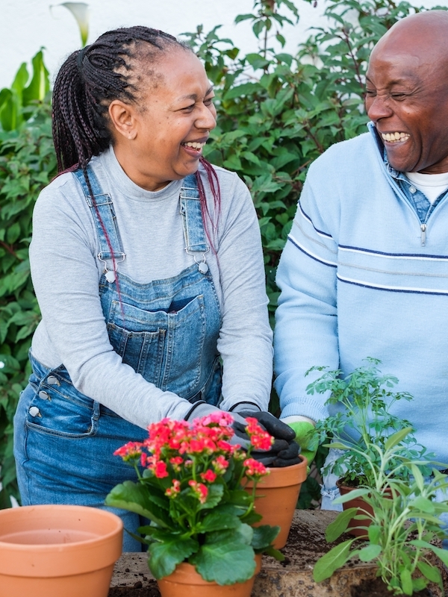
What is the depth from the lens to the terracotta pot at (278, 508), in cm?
153.1
